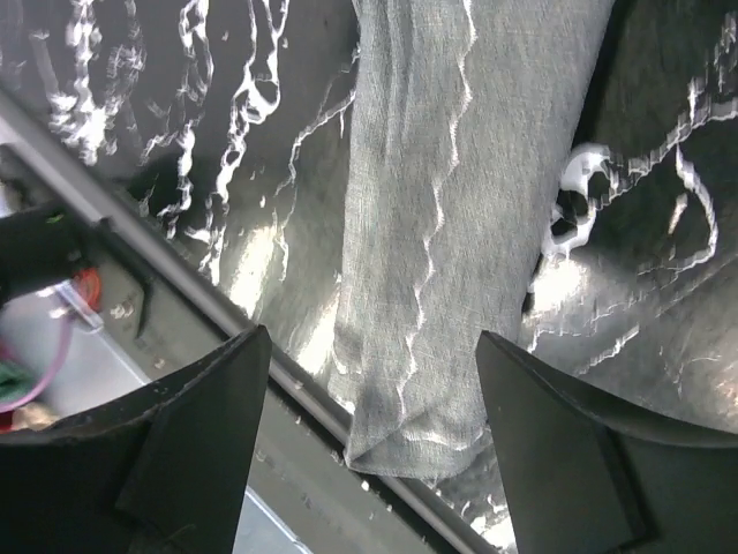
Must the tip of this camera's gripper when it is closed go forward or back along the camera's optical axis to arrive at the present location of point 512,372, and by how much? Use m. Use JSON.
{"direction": "back", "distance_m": 0.039}

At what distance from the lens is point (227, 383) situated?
110 millimetres

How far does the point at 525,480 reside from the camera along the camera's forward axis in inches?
3.98

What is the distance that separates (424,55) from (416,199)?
52 millimetres

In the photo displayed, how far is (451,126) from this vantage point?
0.169m

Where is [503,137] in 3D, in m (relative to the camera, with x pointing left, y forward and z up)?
(-0.045, 0.157, 0.050)

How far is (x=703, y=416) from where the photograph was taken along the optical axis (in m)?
0.175

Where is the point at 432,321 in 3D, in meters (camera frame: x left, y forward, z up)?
(-0.025, 0.188, -0.016)

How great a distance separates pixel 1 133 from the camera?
38.6 cm

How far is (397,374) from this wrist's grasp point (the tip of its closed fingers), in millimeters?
54

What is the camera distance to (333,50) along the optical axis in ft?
0.656

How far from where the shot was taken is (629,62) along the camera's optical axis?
0.147m

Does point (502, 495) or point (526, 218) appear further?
point (502, 495)

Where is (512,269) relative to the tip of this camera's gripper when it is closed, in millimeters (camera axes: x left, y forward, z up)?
(-54, 21, 24)

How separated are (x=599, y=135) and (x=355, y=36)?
0.108m

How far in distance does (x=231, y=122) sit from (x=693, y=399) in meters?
0.254

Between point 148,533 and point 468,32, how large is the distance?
0.167m

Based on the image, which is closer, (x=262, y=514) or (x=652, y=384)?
(x=652, y=384)

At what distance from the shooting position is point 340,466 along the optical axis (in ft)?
1.015

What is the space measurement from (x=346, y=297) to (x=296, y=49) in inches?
4.81

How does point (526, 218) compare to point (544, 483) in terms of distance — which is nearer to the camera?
point (544, 483)

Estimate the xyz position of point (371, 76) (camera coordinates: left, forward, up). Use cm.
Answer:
(0.1, 17.6, 8.0)

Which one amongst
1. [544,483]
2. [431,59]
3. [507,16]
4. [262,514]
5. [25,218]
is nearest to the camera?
[544,483]

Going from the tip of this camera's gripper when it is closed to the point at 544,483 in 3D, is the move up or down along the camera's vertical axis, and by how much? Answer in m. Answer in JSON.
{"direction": "down", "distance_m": 0.021}

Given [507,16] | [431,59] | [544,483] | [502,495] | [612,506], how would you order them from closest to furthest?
1. [612,506]
2. [544,483]
3. [507,16]
4. [431,59]
5. [502,495]

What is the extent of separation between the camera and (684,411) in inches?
7.03

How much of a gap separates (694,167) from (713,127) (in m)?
0.013
